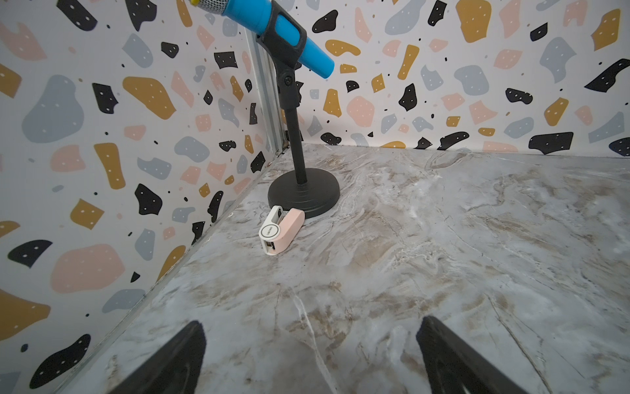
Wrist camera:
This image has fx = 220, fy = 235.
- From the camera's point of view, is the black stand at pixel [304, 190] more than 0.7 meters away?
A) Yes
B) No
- B) No
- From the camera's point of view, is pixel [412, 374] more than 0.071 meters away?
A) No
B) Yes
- B) Yes
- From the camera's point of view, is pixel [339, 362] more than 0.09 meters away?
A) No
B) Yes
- B) Yes
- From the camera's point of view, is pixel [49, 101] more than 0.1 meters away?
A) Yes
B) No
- A) Yes
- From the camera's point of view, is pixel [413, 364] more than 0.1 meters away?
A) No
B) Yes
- B) Yes
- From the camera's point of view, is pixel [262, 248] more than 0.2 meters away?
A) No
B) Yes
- B) Yes
